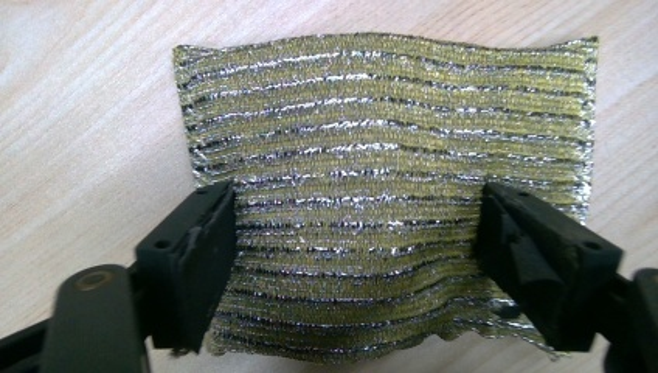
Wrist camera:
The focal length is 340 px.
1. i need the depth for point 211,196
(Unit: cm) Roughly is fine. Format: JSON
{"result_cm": 8}
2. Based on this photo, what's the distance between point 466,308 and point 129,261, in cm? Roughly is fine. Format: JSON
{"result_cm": 11}
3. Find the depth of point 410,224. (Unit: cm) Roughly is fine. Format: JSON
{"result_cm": 9}
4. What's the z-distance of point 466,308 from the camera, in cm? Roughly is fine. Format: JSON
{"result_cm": 10}
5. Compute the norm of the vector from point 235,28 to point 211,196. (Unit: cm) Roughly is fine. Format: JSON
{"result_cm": 6}
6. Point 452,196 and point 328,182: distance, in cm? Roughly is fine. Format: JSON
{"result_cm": 3}
